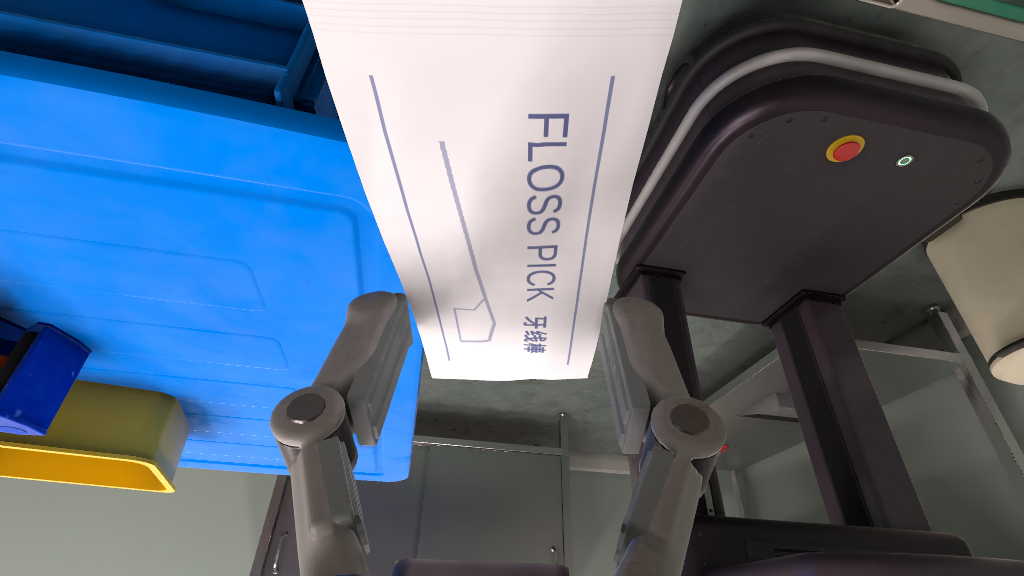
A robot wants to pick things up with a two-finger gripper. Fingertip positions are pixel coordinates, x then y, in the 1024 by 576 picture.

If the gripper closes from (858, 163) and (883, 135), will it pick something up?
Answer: No

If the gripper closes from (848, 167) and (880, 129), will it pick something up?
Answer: No

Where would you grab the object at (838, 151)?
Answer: [[823, 160], [868, 138]]

